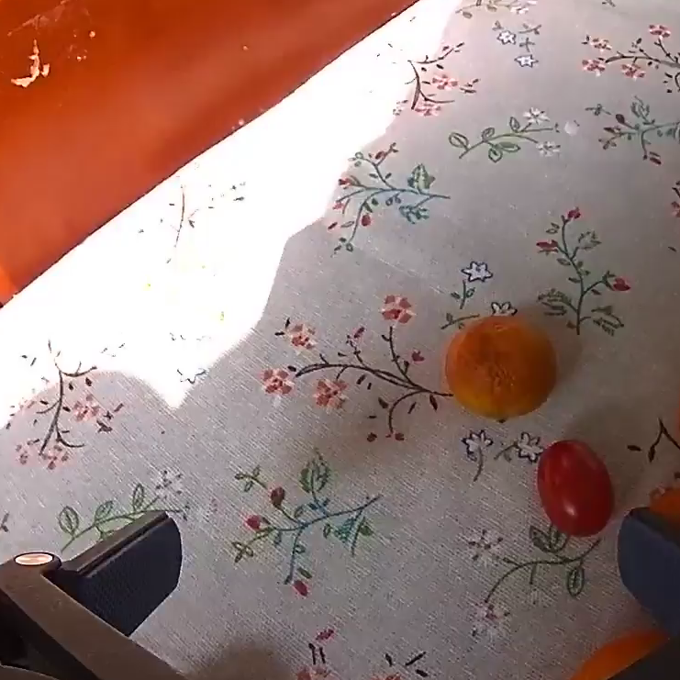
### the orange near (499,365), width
0.03 m

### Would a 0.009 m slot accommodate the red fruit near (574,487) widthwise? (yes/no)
No

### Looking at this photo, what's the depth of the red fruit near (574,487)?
0.17 m

